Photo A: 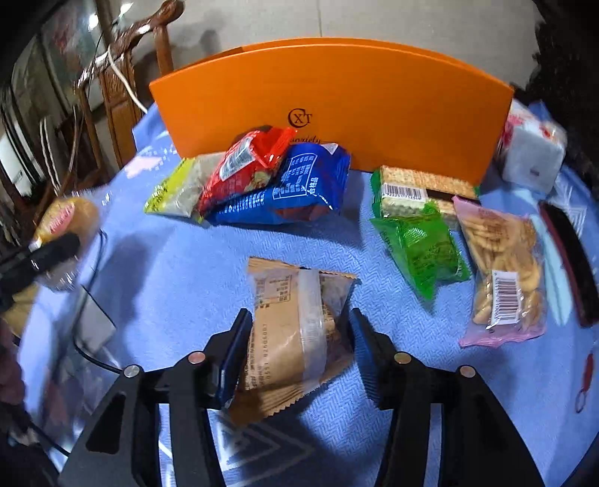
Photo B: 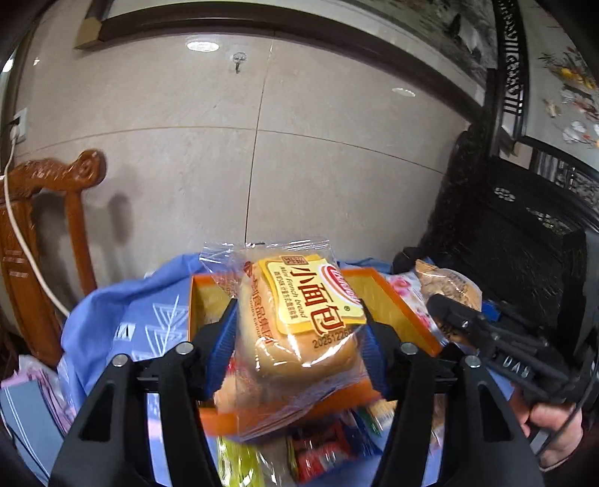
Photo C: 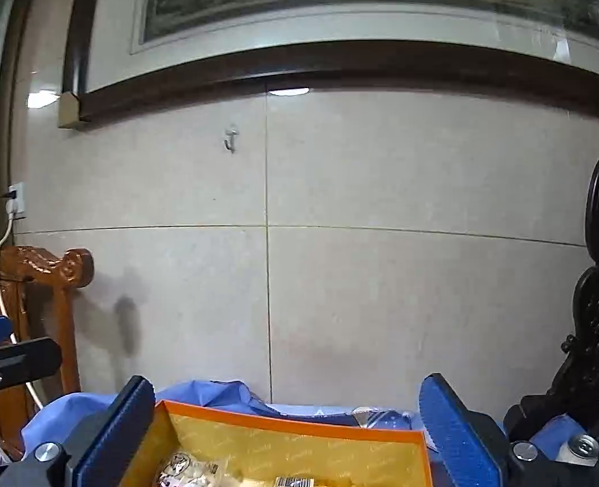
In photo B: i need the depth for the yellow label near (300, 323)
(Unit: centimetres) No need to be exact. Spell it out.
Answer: Nine centimetres.
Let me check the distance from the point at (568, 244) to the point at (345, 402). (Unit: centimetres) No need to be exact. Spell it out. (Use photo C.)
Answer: Forty-three centimetres.
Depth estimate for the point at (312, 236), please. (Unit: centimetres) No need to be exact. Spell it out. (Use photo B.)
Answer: Fifty-four centimetres.
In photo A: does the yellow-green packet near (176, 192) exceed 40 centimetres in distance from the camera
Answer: No.
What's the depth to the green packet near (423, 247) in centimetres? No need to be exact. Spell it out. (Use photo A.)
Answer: Eleven centimetres.
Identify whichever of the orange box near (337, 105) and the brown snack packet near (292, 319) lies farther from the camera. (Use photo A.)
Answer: The orange box.
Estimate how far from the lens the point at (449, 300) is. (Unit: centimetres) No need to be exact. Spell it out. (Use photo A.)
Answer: Twelve centimetres.
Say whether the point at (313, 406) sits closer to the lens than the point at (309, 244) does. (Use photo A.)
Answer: Yes.
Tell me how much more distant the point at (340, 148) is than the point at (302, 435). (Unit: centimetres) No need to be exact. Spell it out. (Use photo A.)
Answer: Eight centimetres.
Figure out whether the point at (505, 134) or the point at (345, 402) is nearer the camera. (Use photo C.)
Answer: The point at (505, 134).
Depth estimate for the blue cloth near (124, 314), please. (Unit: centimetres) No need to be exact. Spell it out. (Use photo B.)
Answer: Thirty-four centimetres.
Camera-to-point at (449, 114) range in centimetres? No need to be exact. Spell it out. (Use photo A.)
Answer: Twelve centimetres.
